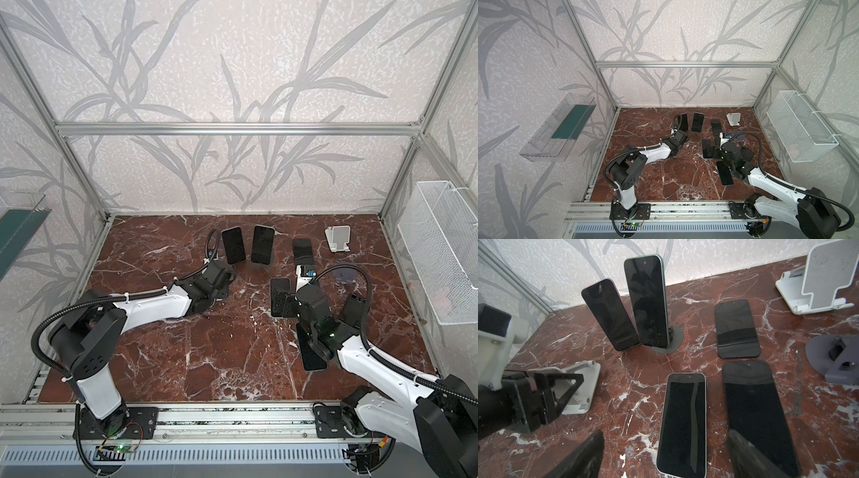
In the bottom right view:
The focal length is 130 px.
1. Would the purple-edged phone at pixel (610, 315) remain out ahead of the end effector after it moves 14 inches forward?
No
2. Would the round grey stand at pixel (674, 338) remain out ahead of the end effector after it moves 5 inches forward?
Yes
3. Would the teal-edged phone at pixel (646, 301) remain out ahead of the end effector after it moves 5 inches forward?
Yes
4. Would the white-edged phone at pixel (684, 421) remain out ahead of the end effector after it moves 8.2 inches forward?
No
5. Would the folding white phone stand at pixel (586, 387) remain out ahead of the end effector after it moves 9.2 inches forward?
No
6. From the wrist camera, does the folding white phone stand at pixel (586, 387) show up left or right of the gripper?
Left
